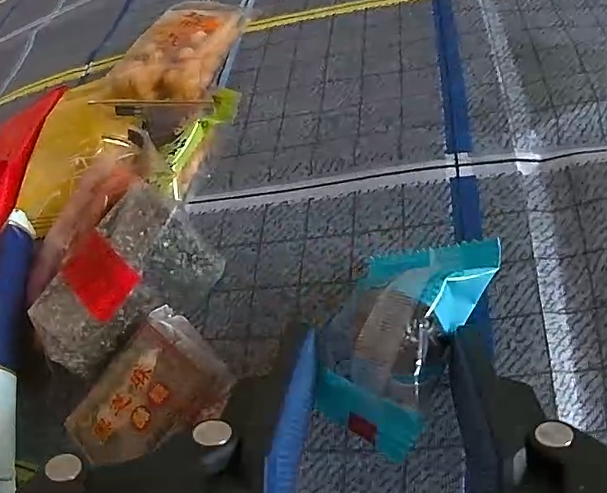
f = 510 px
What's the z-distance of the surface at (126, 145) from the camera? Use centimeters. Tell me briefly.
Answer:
About 18.8 centimeters from the camera.
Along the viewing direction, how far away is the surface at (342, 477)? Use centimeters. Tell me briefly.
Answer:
Roughly 12.6 centimeters from the viewpoint.
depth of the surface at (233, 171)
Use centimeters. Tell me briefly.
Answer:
Roughly 19.3 centimeters.
